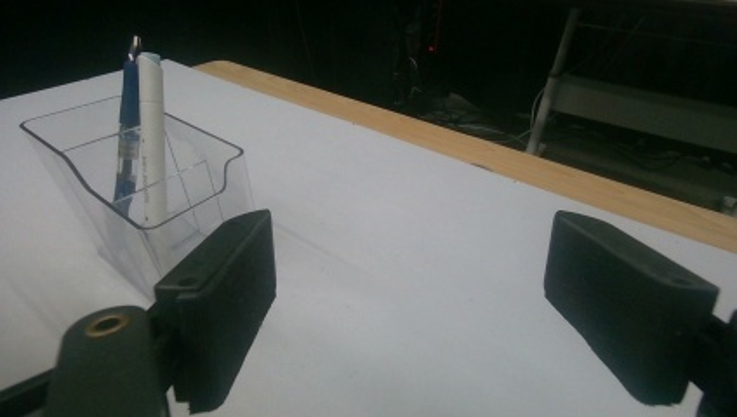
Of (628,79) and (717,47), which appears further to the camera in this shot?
(628,79)

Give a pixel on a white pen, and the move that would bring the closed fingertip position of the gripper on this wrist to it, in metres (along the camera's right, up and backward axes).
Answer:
[153,138], offset (-0.136, 0.051, -0.111)

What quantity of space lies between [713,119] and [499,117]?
0.84 metres

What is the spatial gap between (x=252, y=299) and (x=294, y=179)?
28.3cm

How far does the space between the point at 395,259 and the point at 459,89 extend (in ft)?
6.62

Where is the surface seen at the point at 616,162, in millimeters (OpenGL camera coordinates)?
(1158, 220, -1744)

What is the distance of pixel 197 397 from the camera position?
0.07 metres

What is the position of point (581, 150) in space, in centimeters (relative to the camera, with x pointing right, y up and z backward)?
(104.9, 29.1, -184.0)

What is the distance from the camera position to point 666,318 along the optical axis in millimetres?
62

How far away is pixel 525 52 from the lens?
5.419 feet

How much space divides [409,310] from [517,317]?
2.70 inches

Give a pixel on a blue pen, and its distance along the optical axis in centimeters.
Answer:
(127, 131), 22.4 centimeters

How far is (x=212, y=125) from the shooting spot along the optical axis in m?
0.44

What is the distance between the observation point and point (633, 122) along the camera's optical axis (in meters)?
1.45

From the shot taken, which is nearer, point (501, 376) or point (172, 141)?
point (501, 376)

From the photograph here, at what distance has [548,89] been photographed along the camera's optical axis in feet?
5.03

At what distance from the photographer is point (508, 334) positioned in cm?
22.9

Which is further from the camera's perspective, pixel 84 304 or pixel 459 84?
pixel 459 84

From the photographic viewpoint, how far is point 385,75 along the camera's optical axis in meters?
1.68
